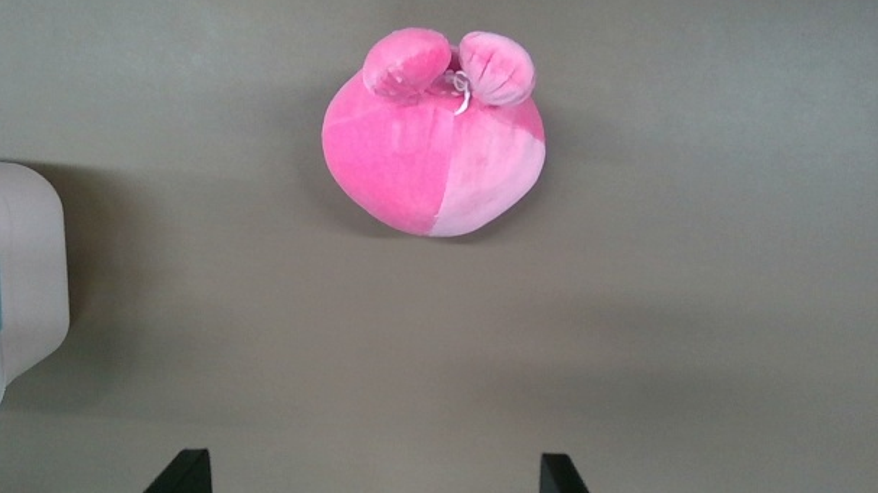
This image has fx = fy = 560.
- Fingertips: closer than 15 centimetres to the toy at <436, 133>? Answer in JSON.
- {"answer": false}
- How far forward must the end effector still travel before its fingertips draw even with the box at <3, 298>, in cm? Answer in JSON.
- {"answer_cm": 28.5}
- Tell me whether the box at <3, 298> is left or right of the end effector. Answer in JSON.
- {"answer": "left"}
